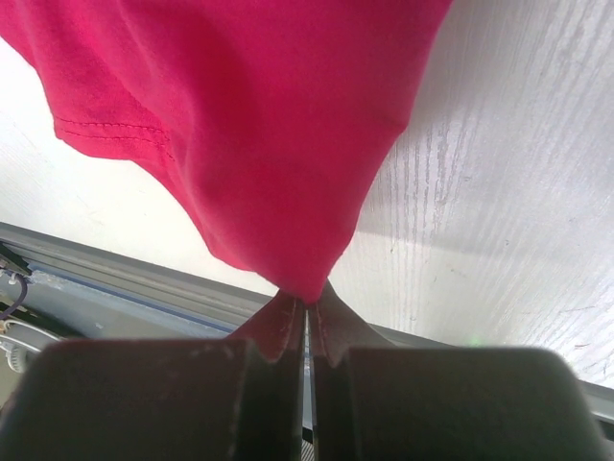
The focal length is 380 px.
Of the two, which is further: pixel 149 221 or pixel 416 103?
pixel 149 221

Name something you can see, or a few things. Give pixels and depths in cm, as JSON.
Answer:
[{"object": "magenta cloth", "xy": [250, 126], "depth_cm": 10.9}]

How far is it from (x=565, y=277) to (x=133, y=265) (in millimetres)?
300

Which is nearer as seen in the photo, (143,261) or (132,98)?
(132,98)

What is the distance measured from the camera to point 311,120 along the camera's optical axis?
0.346 ft

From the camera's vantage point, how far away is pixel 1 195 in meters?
0.297

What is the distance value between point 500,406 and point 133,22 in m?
0.120

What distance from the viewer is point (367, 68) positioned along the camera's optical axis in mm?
94

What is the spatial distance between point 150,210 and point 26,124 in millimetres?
74

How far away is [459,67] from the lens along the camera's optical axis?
95 millimetres

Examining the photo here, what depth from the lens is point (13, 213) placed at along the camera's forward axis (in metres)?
0.324

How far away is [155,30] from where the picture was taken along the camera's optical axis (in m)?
0.099

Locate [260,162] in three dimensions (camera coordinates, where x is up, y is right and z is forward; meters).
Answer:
(0.021, -0.014, 0.109)

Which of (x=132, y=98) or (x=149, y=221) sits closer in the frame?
(x=132, y=98)

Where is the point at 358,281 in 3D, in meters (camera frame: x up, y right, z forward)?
(-0.025, 0.027, 0.200)

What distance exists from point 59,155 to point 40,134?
1.3 cm

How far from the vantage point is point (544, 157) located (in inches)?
4.17

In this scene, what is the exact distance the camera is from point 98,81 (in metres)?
0.132
